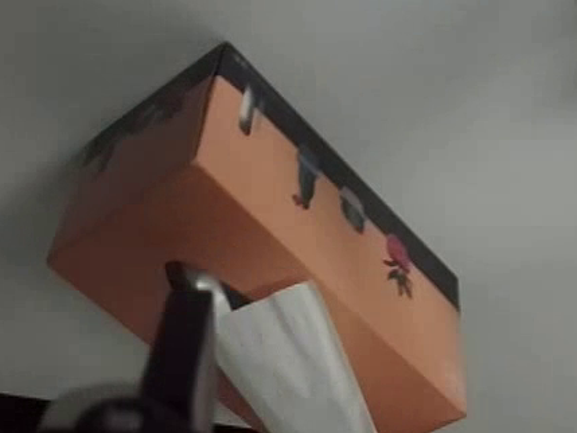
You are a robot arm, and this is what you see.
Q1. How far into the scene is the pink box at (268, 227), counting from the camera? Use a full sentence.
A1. The range from the camera to the pink box at (268, 227) is 0.502 meters.

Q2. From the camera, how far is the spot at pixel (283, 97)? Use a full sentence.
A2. Relative to the camera, the spot at pixel (283, 97) sits at a depth of 0.599 meters.

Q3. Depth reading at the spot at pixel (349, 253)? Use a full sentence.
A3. The range from the camera to the spot at pixel (349, 253) is 0.560 meters.

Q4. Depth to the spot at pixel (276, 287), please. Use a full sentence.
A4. Relative to the camera, the spot at pixel (276, 287) sits at a depth of 0.526 meters.

